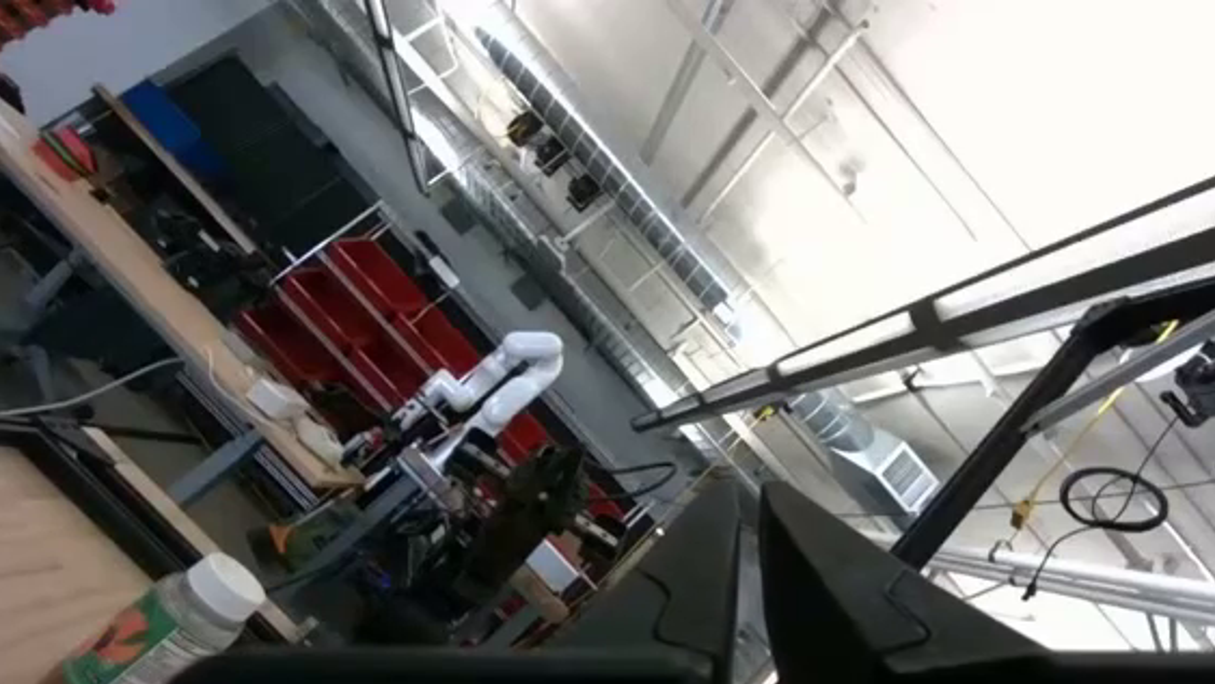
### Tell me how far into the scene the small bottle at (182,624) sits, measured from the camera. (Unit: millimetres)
Roughly 455mm.

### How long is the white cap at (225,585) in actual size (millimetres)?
Roughly 47mm.

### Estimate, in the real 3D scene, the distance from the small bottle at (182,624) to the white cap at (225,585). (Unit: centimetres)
Roughly 3.3cm.

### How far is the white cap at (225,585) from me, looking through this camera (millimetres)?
Roughly 467mm.

